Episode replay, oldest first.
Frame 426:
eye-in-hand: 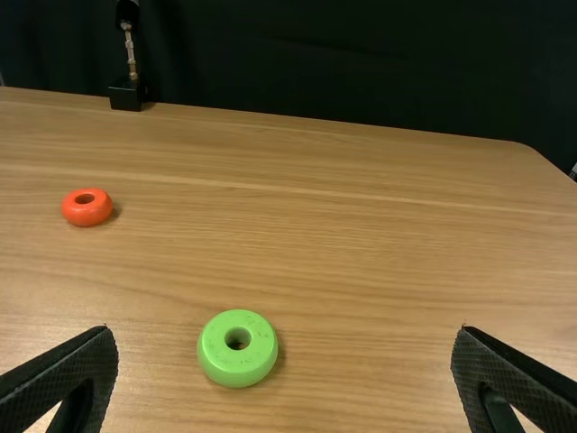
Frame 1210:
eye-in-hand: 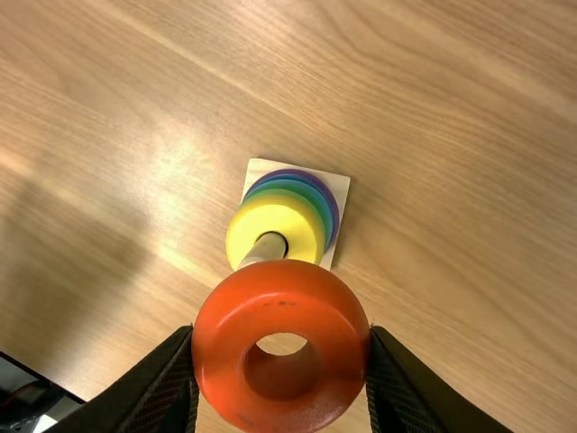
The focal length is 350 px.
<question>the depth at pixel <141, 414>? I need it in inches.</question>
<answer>2.3 in.</answer>
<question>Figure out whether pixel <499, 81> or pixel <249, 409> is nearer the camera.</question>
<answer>Pixel <249, 409>.</answer>
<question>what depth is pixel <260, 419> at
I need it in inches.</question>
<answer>3.1 in.</answer>
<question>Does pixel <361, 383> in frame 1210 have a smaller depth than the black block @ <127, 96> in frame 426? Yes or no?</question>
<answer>Yes.</answer>
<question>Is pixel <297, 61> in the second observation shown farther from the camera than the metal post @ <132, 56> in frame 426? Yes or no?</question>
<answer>No.</answer>
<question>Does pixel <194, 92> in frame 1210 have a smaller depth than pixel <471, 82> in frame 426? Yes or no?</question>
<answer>Yes.</answer>
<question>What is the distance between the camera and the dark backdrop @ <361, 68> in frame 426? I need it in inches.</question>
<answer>23.1 in.</answer>
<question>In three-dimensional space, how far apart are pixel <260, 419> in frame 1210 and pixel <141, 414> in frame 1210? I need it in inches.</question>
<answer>1.2 in.</answer>
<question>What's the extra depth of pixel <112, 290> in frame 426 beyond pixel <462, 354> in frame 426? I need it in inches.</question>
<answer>7.2 in.</answer>
